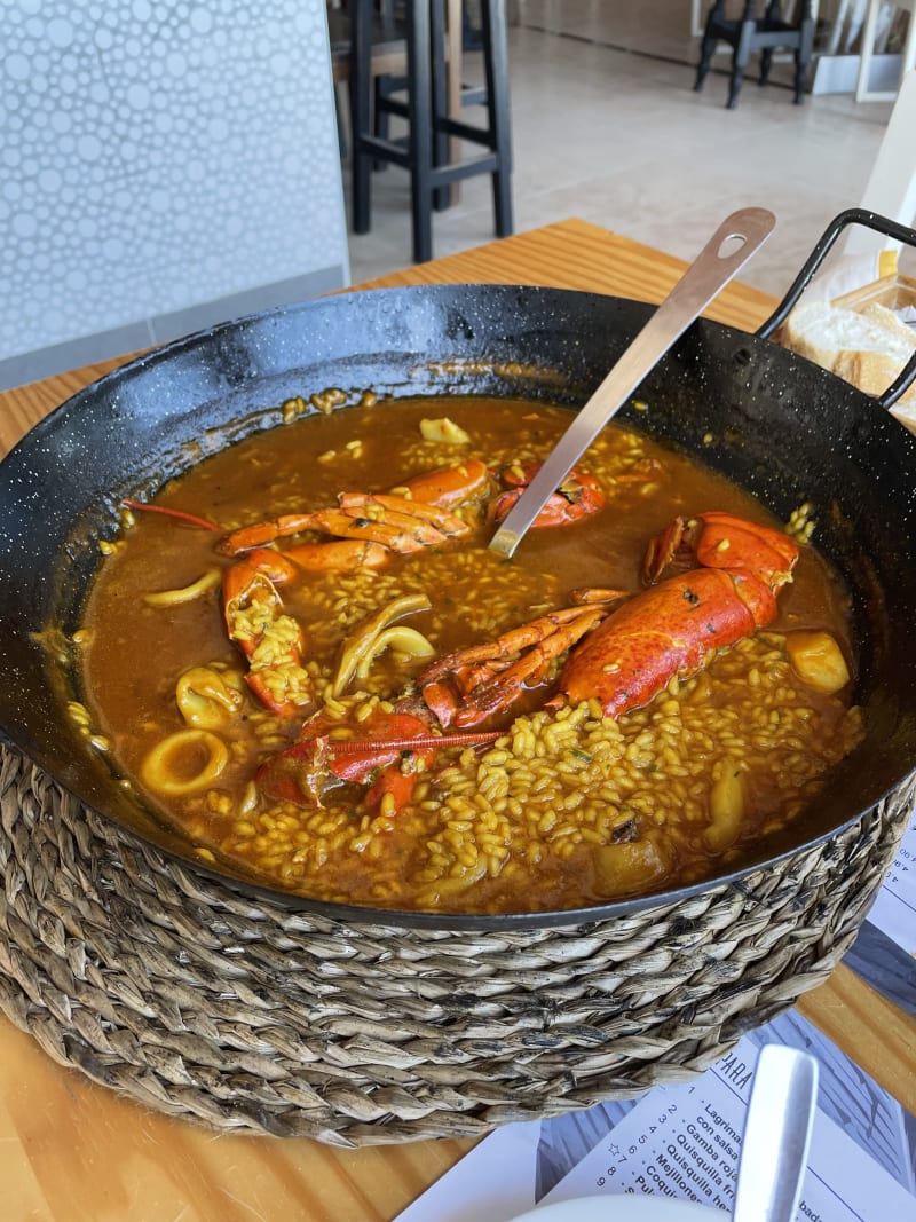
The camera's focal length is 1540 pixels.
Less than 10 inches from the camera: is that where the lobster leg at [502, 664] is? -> no
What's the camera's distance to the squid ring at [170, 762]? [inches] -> 22.2
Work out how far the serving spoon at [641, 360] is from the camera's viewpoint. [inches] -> 26.4
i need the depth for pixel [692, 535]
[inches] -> 25.4
